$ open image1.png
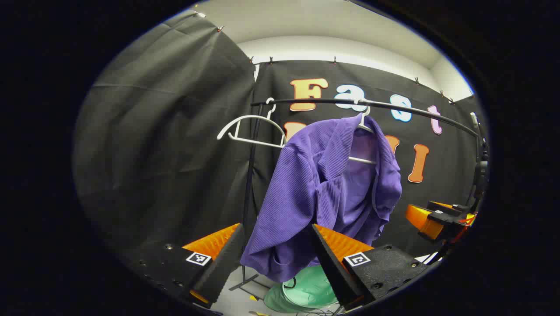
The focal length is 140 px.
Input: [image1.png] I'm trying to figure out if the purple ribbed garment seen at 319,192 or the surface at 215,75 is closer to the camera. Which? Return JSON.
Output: {"result": "purple ribbed garment seen at 319,192"}
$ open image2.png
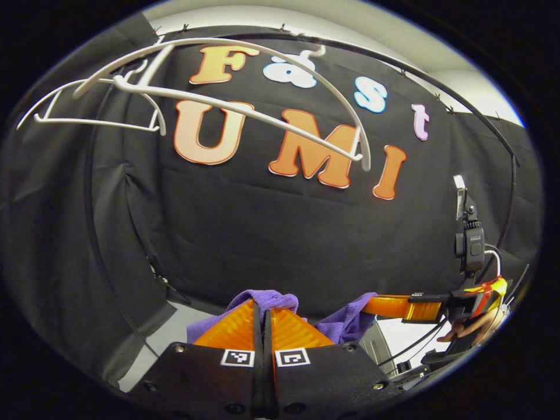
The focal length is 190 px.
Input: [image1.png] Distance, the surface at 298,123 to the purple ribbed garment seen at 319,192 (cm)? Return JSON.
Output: {"result_cm": 71}
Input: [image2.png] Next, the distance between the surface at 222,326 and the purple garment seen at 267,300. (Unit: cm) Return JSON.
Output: {"result_cm": 4}
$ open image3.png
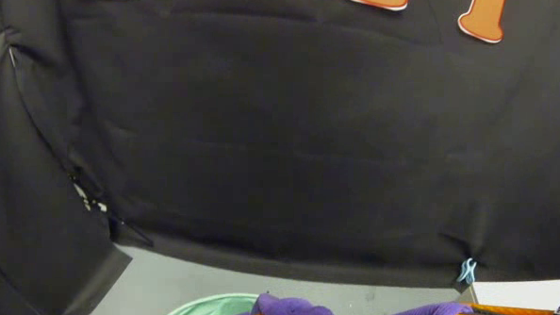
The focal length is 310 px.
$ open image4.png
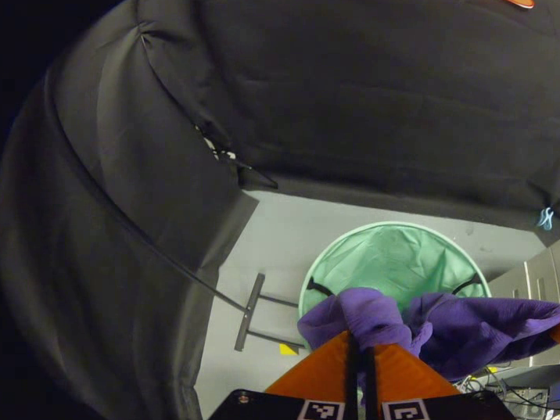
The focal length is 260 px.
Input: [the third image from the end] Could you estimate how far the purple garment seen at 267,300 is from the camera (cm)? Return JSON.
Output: {"result_cm": 13}
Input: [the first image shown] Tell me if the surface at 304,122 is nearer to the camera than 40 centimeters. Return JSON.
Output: {"result": false}
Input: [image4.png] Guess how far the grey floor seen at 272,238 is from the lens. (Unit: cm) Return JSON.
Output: {"result_cm": 100}
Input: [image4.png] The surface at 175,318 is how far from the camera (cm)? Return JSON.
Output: {"result_cm": 74}
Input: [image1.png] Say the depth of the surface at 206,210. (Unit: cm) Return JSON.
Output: {"result_cm": 68}
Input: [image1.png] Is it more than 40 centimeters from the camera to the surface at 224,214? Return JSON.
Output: {"result": true}
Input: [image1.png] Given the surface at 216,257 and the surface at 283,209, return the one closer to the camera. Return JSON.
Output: {"result": "surface at 216,257"}
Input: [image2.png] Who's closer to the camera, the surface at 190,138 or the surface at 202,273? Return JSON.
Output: {"result": "surface at 190,138"}
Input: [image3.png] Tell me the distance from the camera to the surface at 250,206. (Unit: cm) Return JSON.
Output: {"result_cm": 92}
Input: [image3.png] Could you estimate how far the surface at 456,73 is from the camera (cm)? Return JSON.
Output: {"result_cm": 57}
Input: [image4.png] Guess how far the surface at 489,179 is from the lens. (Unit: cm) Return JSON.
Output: {"result_cm": 66}
